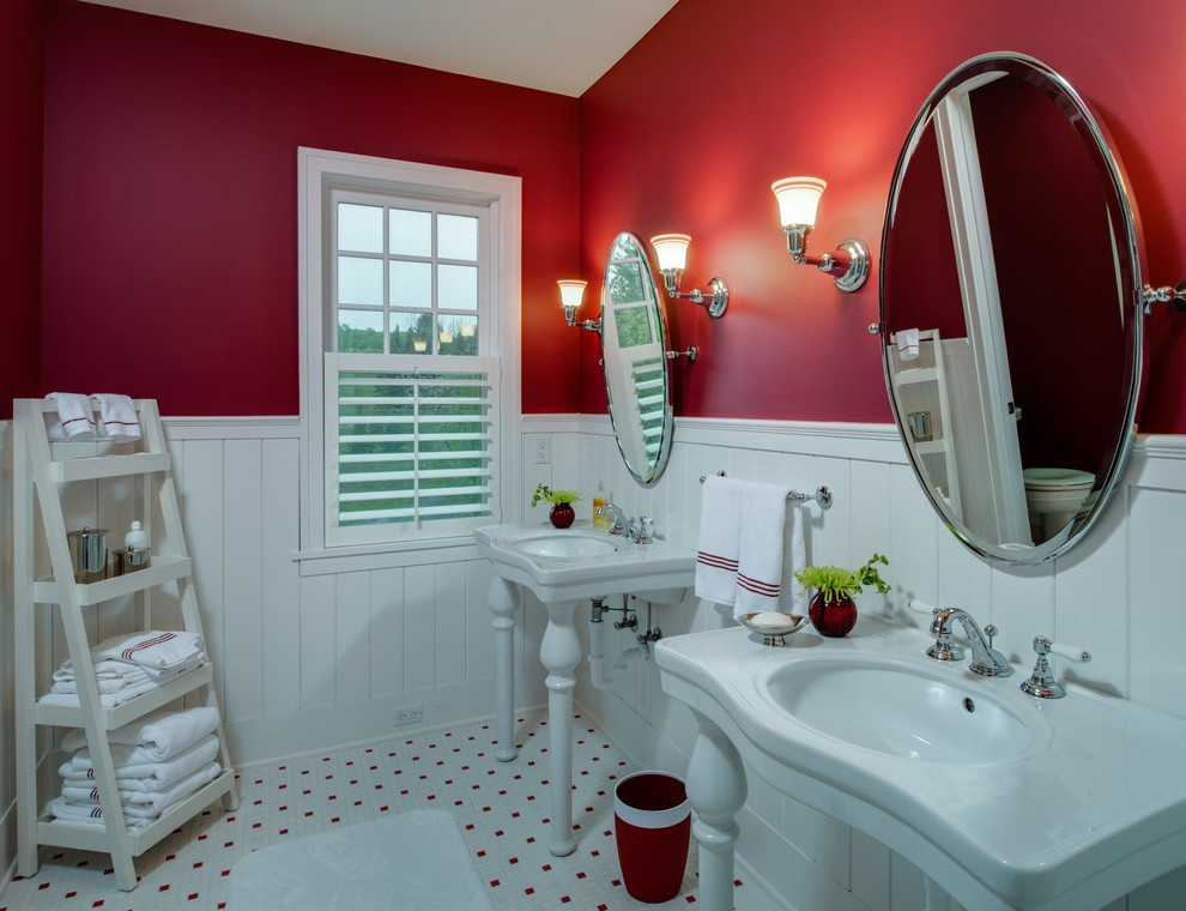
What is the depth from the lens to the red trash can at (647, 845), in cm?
188.4
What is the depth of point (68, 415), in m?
2.107
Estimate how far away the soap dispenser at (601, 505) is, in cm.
274.0
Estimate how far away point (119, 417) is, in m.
2.234
